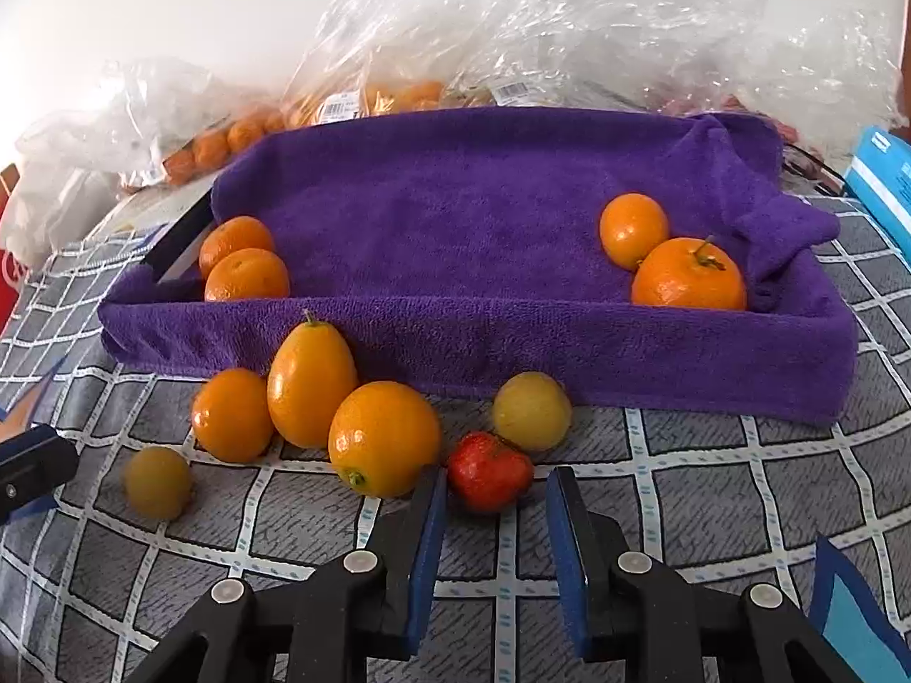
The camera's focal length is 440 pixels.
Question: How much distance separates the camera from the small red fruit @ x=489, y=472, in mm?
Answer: Depth: 113 millimetres.

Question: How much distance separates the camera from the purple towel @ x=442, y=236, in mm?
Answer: Depth: 212 millimetres.

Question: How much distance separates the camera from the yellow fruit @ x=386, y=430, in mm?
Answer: Depth: 115 millimetres.

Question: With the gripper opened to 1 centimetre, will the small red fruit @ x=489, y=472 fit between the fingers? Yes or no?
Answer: no

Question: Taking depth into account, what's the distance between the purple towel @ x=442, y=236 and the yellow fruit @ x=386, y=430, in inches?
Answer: 5.0 inches

